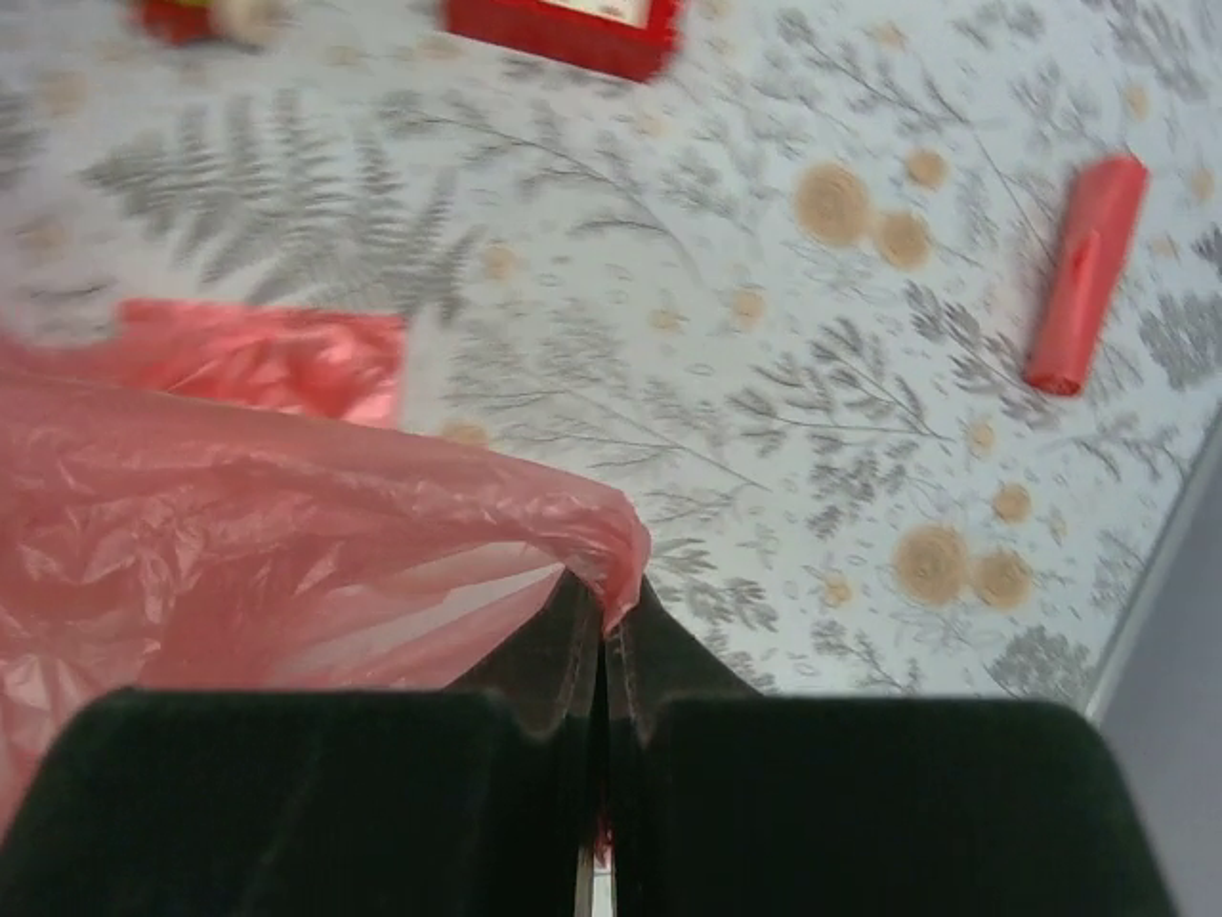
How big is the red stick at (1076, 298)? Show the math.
Actual size ≈ 12.2 cm
Edge pixels: (1050, 392), (1117, 155)
Size in pixels = sqrt((1117 - 1050)^2 + (392 - 155)^2) = 246 px
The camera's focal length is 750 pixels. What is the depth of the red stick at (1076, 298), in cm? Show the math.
Distance = focal length * actual size / size in pixels = 750 * 12.2 / 246 = 37.2 cm
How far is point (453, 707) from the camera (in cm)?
3.4
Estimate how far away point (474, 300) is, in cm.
32.7
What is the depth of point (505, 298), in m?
0.33
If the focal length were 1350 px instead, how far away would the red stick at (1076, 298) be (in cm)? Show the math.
Distance = focal length * actual size / size in pixels = 1350 * 12.2 / 246 = 67.0 cm
